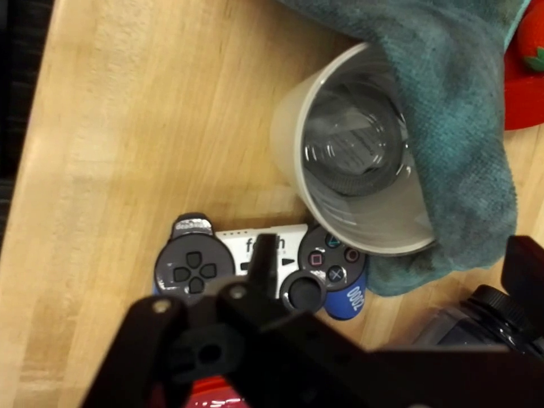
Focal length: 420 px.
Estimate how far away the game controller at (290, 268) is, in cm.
27.0
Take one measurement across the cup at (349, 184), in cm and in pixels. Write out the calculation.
Physical span ≈ 8.4 cm
Opposite edges: (321, 70), (367, 253)
Span in the image = √((367 - 321)² + (253 - 70)²) = 189 px
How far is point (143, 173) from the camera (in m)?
0.28
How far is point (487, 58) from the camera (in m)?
0.20
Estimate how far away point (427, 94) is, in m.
0.16
